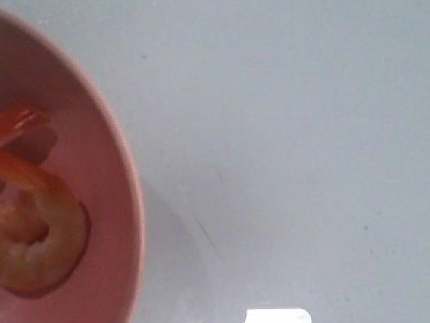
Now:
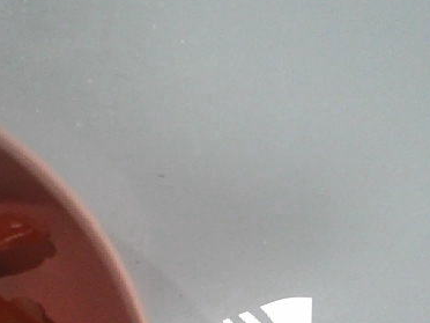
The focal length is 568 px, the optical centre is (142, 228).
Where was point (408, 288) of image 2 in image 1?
[343, 141]
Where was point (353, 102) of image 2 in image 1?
out of view
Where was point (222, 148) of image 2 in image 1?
[195, 36]
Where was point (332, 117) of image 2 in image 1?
[277, 10]
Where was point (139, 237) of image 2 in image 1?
[134, 107]
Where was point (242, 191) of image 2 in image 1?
[211, 68]
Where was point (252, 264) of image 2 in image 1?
[221, 126]
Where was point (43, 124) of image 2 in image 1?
[59, 21]
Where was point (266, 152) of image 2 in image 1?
[228, 38]
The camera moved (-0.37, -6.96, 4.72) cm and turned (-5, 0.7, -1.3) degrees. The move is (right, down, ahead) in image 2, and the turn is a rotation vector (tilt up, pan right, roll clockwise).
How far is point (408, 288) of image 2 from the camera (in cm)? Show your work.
Match in image 1: (343, 141)
Lens distortion: small
With the camera's turn undone = (343, 141) rotated by (5, -0.7, 1.3) degrees = (341, 95)
Shift in y = 95 − 288 = -193 px
Pixels from centre = 95 − 228 = -133 px
Depth = (focal length × move down − pixels from centre × move ahead) ÷ shift = (568 × (-6.96) − (-133) × 4.72) ÷ (-193) = (-3953.28 − (-627.76)) ÷ (-193) = -3325.52 ÷ (-193) = 17.2 cm
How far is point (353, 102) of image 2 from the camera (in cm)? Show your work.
Match in image 1: out of view, so can't triangulate
Depth by eye ≈ 16.6 cm
